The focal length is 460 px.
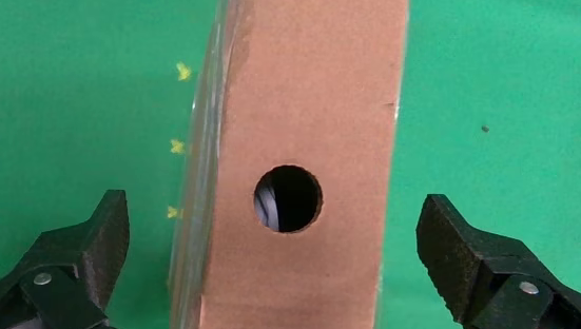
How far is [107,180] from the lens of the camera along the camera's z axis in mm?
345

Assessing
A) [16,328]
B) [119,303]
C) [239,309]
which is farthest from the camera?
[119,303]

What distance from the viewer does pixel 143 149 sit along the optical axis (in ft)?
1.153

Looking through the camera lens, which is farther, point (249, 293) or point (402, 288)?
point (402, 288)

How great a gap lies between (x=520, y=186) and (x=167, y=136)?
0.305 metres

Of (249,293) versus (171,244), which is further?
(171,244)

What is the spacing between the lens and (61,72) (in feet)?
1.115

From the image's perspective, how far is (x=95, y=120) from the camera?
1.129 feet

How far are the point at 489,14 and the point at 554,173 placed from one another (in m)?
0.150

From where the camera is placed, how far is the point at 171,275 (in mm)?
350

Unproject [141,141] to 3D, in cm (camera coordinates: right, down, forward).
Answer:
(-11.7, -1.8, 35.1)

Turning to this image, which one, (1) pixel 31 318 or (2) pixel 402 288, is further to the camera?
(2) pixel 402 288

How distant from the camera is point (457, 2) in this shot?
1.345ft

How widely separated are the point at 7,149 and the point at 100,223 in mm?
268

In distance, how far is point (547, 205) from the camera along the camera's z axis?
1.390 feet

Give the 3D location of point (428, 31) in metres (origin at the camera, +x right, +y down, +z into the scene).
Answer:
(0.115, -0.112, 0.404)

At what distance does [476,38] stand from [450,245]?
329mm

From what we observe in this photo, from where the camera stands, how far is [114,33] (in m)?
0.349

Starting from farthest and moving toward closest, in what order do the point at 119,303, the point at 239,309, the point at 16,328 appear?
the point at 119,303 > the point at 239,309 > the point at 16,328

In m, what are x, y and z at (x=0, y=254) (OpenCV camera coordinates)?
(-0.220, 0.068, 0.326)

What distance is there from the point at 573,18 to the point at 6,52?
0.477 m

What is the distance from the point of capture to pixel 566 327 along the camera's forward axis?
0.102 m

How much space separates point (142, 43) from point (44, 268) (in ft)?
0.940
